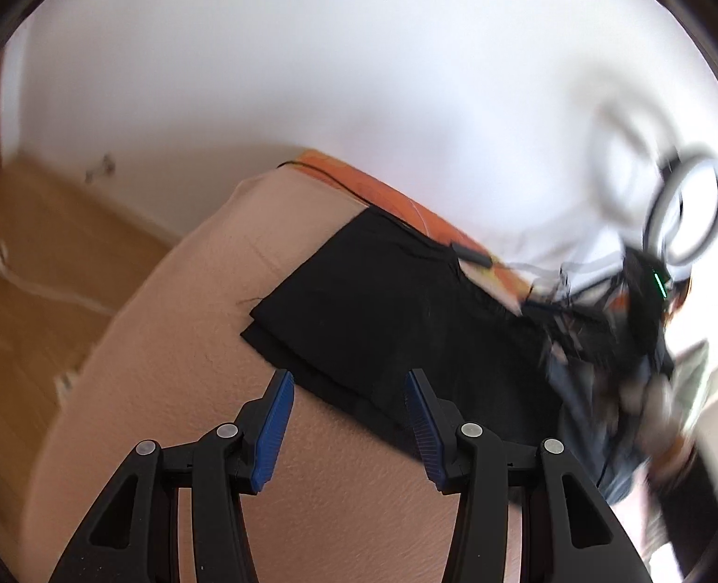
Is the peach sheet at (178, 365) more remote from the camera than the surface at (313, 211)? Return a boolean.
false

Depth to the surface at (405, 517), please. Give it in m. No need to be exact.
approx. 0.13 m

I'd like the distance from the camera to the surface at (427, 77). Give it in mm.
approx. 271 mm

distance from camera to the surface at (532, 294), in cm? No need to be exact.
approx. 42 cm

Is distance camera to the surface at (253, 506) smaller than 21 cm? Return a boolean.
true

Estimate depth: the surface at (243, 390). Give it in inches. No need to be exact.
approx. 6 in

